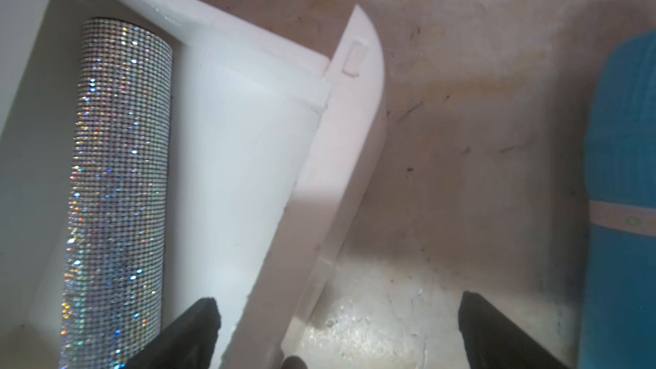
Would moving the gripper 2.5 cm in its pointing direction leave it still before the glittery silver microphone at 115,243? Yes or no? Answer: Yes
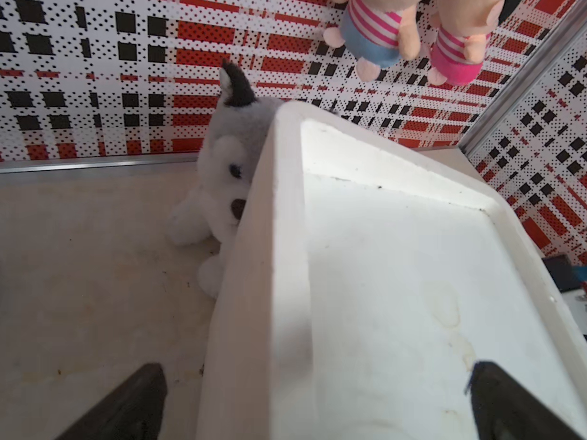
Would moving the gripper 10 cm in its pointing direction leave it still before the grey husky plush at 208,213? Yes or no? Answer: Yes
